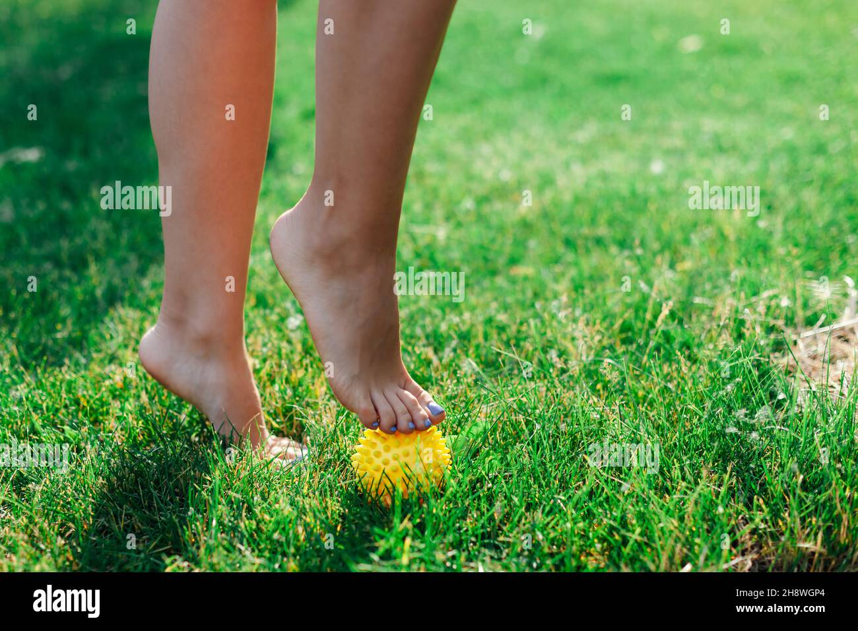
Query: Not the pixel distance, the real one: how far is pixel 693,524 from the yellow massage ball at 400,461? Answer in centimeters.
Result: Around 23.5 centimeters, point to point.
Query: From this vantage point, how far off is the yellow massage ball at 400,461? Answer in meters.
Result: Roughly 0.933 meters.
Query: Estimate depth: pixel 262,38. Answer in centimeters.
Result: It's 100.0 centimeters away.
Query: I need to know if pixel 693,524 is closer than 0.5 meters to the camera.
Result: no
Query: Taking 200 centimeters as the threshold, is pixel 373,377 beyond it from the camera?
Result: no
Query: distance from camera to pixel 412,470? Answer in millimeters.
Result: The camera is 933 millimeters from pixel 412,470.
